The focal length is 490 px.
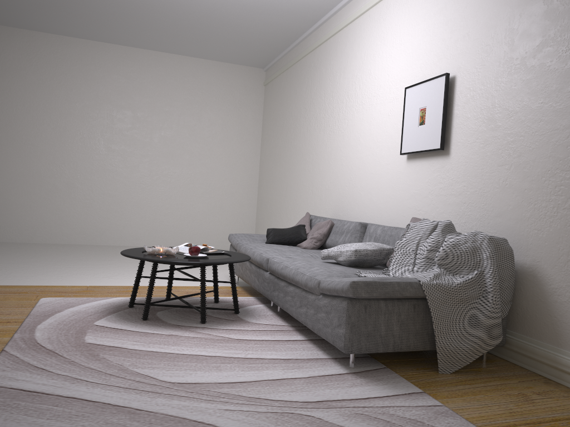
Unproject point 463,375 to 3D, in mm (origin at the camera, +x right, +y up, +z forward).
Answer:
(862, -878, 2678)

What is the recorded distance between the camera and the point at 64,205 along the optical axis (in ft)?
25.2

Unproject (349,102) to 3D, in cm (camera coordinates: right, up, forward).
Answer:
(49, 122, 539)

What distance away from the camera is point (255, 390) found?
2.24 m

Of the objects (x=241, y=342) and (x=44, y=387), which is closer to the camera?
(x=44, y=387)

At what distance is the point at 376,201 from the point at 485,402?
2596mm

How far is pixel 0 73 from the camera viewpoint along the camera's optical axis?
7.32 m

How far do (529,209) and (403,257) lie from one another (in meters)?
0.80

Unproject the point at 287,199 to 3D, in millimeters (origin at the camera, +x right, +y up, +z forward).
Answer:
(-251, 207, 7188)

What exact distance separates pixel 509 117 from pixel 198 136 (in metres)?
6.12

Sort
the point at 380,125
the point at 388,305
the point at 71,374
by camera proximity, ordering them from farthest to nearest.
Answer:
the point at 380,125, the point at 388,305, the point at 71,374

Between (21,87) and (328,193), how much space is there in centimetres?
511

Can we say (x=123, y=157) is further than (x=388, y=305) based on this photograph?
Yes

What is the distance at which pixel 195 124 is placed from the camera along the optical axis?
8.34 meters

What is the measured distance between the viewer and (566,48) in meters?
2.75

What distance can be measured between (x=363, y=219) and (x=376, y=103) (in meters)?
1.15

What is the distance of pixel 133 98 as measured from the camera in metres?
7.98

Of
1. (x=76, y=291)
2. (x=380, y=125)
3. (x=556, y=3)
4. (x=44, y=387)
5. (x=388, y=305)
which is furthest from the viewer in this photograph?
(x=380, y=125)

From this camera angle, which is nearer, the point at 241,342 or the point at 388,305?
the point at 388,305

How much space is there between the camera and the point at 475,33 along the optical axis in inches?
137

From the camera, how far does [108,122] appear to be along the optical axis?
7.86m

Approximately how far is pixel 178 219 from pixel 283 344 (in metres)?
5.73

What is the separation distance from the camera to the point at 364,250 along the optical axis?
3.39 meters
